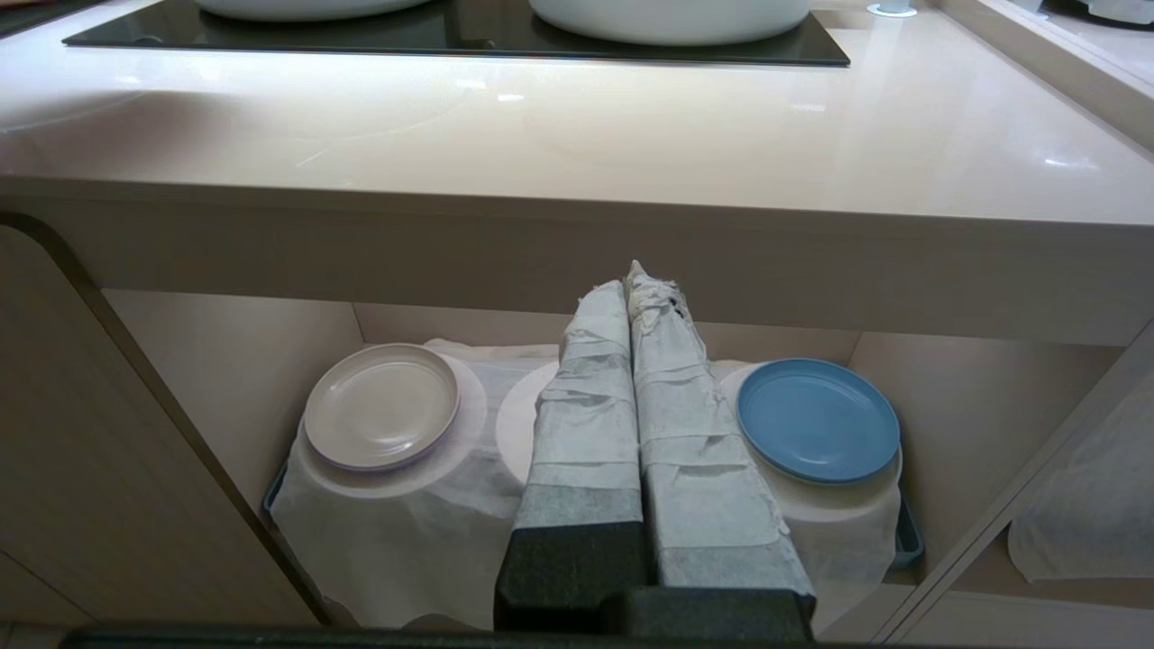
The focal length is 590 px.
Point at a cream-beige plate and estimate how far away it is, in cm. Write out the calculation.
Position in the image: (382, 399)
Endpoints: (304, 416), (458, 398)
Size in pixels = √((458 − 304)² + (416 − 398)²) = 155 px
Physical size ≈ 19.0 cm
Distance = focal length × physical size / size in pixels = 590 × 19.0 / 155 = 72.3 cm
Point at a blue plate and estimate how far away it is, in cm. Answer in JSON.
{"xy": [815, 415], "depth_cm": 74.3}
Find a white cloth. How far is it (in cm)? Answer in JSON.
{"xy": [1084, 528], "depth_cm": 67.5}
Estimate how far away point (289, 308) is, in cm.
72.7
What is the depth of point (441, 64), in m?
0.54
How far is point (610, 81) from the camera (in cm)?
50.6
